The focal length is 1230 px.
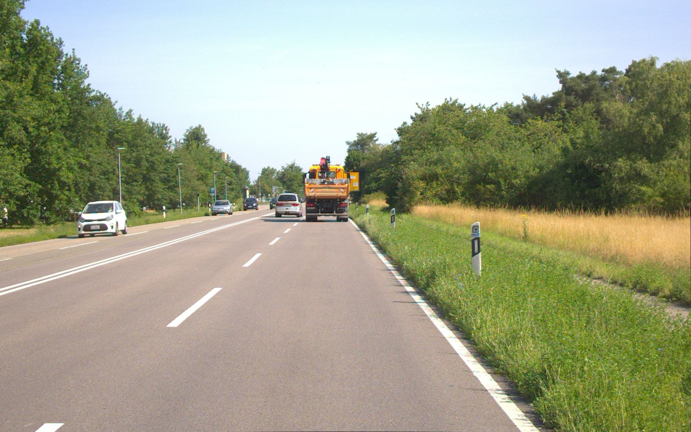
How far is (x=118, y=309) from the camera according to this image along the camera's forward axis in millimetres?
16425

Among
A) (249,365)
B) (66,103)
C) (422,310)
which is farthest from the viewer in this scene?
(66,103)

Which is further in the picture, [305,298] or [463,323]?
[305,298]

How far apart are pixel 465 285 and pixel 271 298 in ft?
11.4

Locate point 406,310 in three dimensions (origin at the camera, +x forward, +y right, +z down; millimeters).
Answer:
(16768, 856, 1328)

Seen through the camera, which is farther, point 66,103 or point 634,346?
point 66,103

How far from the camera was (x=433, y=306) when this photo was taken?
17.3 metres

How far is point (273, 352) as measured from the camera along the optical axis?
1214 cm

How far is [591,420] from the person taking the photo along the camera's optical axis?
7.79 m

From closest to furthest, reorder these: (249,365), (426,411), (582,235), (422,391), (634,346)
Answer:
1. (426,411)
2. (422,391)
3. (634,346)
4. (249,365)
5. (582,235)

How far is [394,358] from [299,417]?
3.20 meters

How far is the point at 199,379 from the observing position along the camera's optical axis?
10.3 meters

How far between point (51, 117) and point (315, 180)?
1512 cm

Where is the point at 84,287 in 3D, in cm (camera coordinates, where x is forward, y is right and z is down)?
(1987, -416, 122)

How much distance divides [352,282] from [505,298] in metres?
7.93

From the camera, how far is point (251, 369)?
35.8 feet

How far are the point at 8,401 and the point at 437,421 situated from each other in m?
3.23

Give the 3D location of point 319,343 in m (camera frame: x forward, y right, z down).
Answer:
(12.94, -0.25, 1.37)

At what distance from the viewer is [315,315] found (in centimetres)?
1583

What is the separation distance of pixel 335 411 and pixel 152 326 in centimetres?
595

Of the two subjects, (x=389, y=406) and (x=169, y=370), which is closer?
(x=389, y=406)

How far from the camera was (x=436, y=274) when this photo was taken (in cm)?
1923

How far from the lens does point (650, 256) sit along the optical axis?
24750mm
